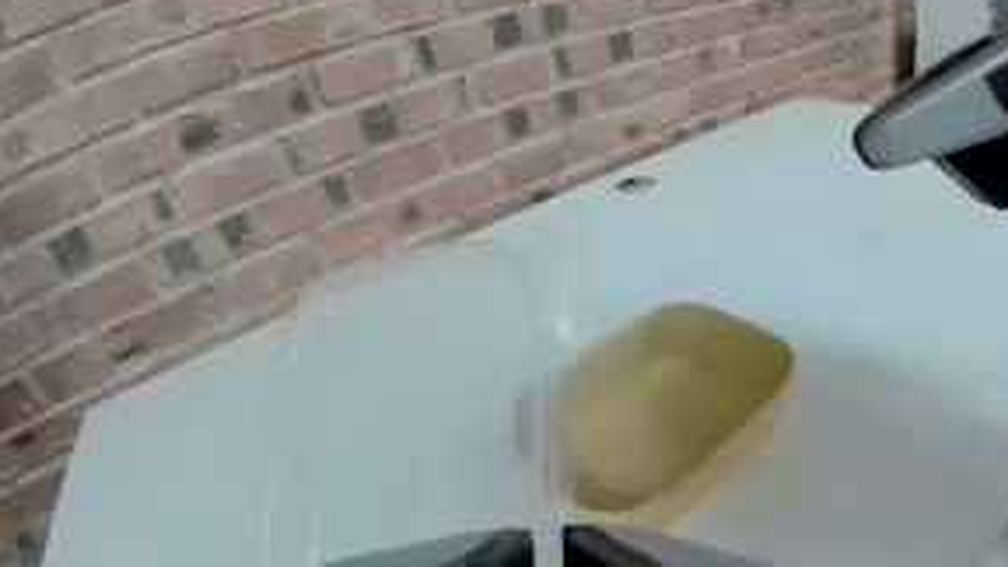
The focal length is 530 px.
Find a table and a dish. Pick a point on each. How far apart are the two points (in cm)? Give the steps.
Table: at (932, 320), depth ≈ 36.2 cm
Dish: at (673, 404), depth ≈ 34.8 cm
Gap in the image plane ≈ 22.2 cm
Depth gap = 36.2 - 34.8 = 1.4 cm
Straight-line distance = √(gap in the image plane² + depth gap²) = √(22.2² + 1.4²) = 22.2 cm
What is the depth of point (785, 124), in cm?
82.4
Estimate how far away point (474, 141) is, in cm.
65.7
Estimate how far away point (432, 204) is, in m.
0.65
